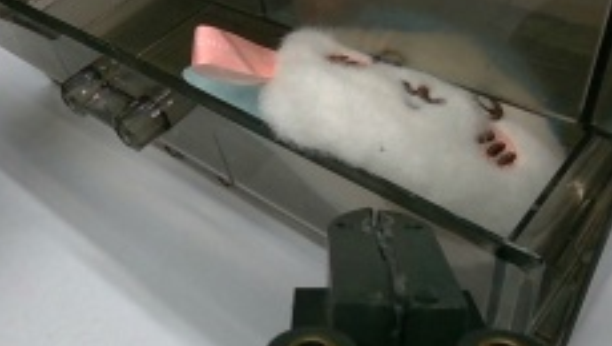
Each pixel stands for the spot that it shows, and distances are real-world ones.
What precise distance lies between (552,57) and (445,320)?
46mm

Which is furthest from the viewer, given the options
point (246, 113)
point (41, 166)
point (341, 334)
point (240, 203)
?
point (41, 166)

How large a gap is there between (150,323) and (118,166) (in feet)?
0.237

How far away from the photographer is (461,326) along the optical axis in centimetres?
6.9

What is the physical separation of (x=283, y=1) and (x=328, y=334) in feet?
0.257

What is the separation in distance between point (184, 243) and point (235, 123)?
0.242 ft

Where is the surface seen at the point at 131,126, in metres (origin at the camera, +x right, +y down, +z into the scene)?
(-0.042, -0.011, 0.141)

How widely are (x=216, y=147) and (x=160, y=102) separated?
16mm

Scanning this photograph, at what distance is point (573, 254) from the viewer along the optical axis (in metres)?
0.089

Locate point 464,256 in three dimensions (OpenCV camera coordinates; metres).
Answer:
(0.024, 0.013, 0.085)

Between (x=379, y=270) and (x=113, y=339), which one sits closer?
(x=379, y=270)

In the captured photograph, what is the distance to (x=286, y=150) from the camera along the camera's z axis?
105mm

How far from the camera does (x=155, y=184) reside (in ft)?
0.682

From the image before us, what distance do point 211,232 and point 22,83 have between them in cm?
13.8

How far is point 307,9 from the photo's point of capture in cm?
12.1

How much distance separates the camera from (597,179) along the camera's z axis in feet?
0.293

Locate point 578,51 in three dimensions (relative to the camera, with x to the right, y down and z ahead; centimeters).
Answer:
(4.0, -1.8, 8.6)

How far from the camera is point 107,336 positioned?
6.59 inches

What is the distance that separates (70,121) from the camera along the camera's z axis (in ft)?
0.796

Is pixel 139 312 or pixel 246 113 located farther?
pixel 139 312

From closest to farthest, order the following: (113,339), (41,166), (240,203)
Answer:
(113,339) < (240,203) < (41,166)

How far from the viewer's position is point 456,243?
3.30 inches

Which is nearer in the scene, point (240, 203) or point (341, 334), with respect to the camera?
point (341, 334)
